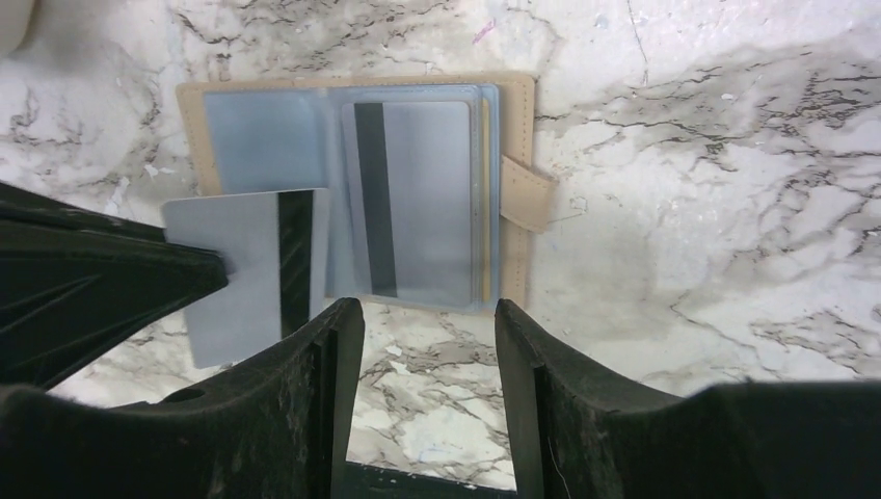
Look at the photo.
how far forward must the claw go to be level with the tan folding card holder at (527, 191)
Approx. 2.2 inches.
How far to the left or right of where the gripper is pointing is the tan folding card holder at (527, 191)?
That's 1.6 inches right.
